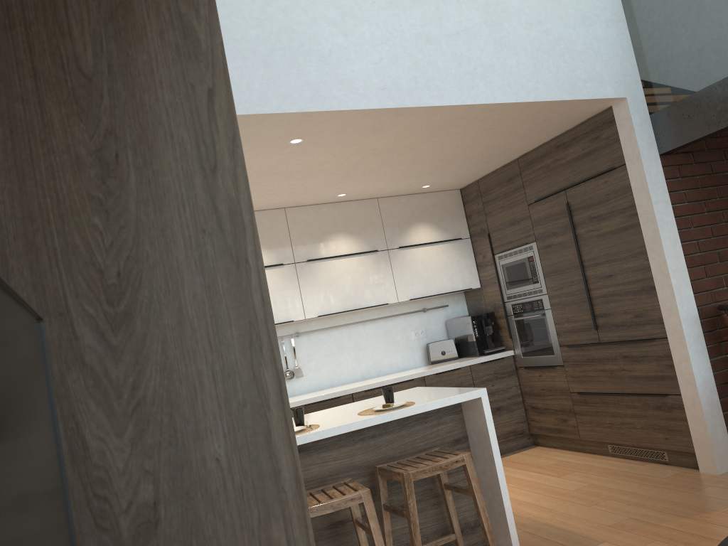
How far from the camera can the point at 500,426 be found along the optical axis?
5382mm

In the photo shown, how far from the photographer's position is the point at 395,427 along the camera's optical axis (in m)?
3.32

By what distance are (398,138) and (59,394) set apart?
3.61 m

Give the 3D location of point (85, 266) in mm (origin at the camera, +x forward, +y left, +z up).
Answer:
(520, 229, 5)

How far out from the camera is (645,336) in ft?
13.7

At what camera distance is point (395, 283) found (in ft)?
18.1

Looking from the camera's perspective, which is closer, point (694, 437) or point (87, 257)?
point (87, 257)

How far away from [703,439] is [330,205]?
10.7 ft

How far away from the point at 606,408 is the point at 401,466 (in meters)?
2.22

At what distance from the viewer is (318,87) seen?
127 inches

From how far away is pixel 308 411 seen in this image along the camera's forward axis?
188 inches

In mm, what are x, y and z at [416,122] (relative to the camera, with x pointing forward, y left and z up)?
(3700, -311, 882)

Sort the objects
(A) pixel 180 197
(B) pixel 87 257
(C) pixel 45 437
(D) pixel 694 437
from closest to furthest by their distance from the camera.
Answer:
(C) pixel 45 437, (B) pixel 87 257, (A) pixel 180 197, (D) pixel 694 437

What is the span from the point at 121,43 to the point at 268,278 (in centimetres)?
459

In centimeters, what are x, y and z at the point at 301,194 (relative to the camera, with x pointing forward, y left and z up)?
(491, 48, 61)

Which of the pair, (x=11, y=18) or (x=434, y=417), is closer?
(x=11, y=18)

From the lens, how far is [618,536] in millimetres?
3190

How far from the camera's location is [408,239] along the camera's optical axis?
5642mm

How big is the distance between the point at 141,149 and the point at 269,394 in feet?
0.79

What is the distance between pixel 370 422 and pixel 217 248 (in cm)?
259

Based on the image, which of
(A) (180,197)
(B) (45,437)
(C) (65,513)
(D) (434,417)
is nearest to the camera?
(B) (45,437)

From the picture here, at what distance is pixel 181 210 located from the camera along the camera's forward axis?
1.82 feet

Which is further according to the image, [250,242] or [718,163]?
[718,163]
